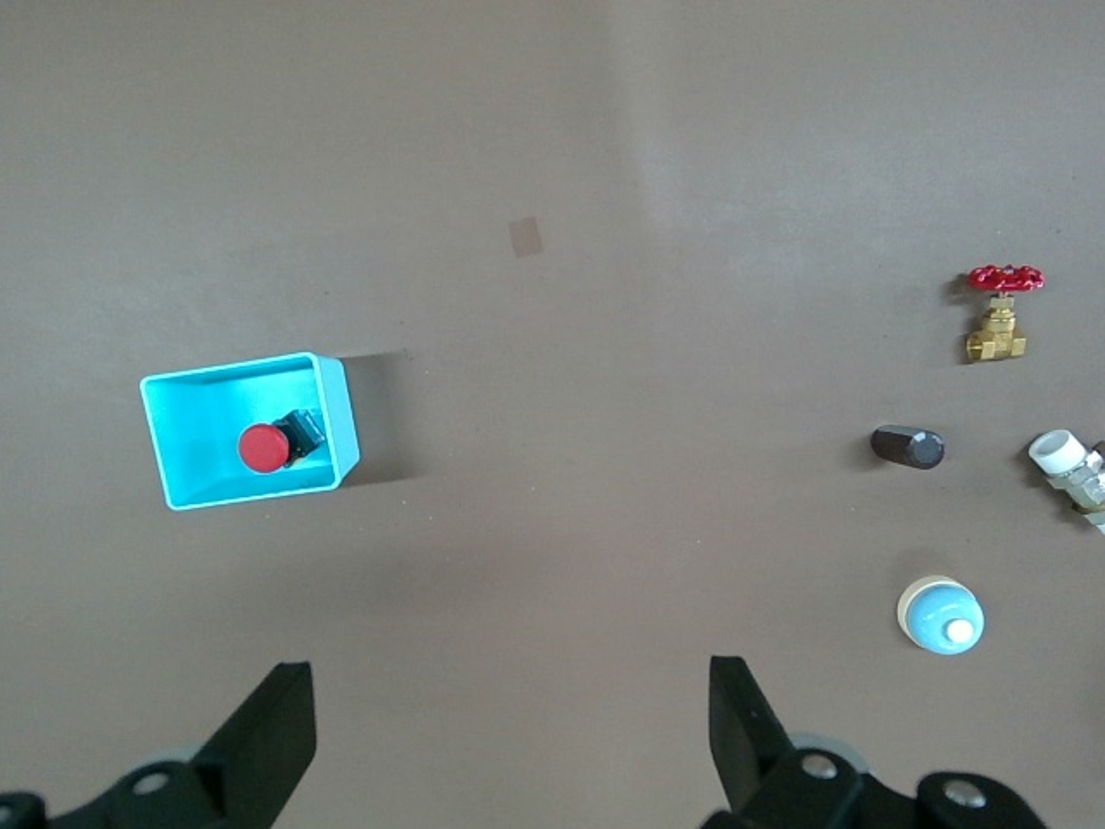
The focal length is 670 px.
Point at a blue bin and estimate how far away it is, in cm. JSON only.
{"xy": [201, 410], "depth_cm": 57.9}
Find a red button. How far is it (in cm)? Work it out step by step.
Location: (263, 444)
Endpoints: (239, 448), (289, 448)
Size in pixels = 289 - 239 = 50 px
Physical size ≈ 3.9 cm
Depth = focal length × physical size / size in pixels = 670 × 3.9 / 50 = 52.3 cm
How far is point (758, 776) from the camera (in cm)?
11.3
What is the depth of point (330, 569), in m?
0.606
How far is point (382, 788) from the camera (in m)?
0.636
